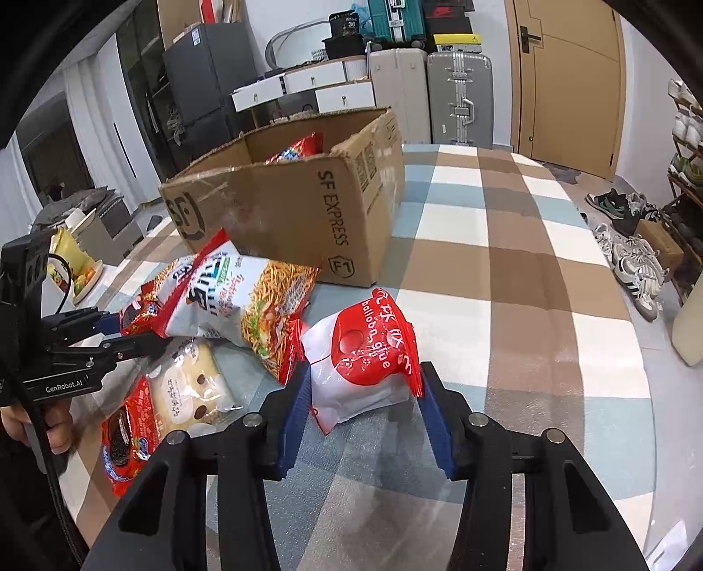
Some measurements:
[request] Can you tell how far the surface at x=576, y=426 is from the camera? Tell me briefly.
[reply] 12cm or so.
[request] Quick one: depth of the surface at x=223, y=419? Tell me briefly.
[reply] Around 16cm.
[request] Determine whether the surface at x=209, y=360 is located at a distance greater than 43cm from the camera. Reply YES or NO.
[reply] NO
